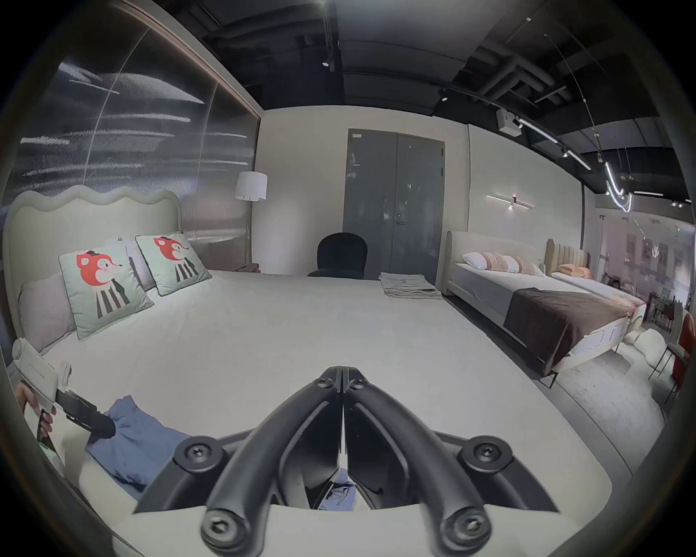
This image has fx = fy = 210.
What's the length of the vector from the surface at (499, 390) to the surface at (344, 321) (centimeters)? Approximately 54.3 cm
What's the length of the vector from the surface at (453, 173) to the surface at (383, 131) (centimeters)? Approximately 120.1 cm
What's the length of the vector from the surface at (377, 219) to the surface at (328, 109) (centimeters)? Approximately 185.6 cm
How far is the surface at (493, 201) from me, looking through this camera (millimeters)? Approximately 2582 mm
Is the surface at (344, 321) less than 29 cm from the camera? No
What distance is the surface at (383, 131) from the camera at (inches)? Approximately 95.8 in
